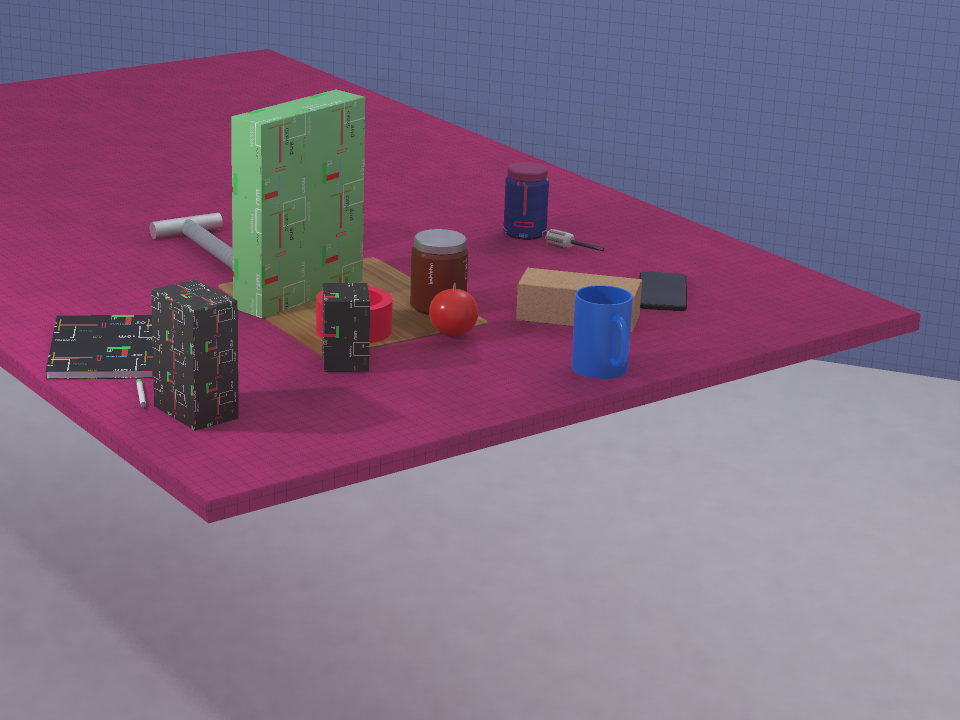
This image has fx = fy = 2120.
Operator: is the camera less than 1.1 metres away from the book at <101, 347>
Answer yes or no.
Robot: no
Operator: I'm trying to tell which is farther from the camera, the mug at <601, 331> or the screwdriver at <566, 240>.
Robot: the screwdriver
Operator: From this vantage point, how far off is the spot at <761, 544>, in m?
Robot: about 4.31 metres
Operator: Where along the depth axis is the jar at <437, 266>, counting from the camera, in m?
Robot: about 2.94 metres
